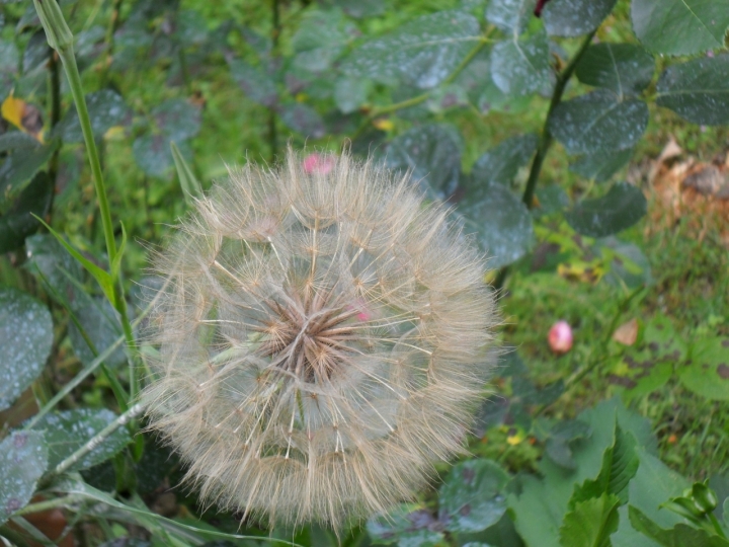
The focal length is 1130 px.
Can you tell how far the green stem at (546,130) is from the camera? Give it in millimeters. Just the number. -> 416
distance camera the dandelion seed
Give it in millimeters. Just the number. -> 352
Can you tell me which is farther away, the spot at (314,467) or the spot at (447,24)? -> spot at (447,24)
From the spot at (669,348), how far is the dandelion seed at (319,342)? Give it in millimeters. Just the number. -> 187
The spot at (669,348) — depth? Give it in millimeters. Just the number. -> 474
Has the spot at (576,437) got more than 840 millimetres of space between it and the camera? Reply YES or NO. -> NO
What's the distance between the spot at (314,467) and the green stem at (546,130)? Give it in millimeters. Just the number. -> 158
